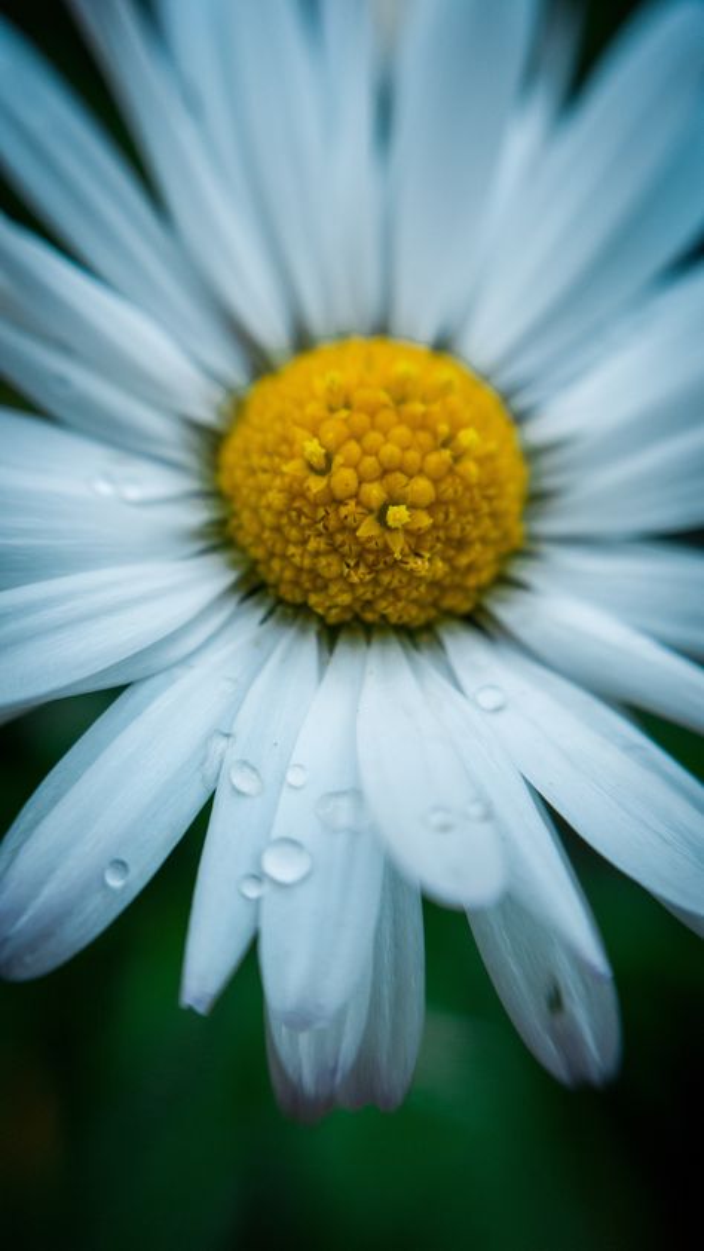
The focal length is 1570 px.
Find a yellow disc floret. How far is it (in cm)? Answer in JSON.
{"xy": [373, 482], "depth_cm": 7.4}
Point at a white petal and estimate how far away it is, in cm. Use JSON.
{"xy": [247, 817], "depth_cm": 6.5}
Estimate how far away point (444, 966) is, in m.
0.088
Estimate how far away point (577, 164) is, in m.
0.081
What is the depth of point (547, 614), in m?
0.077
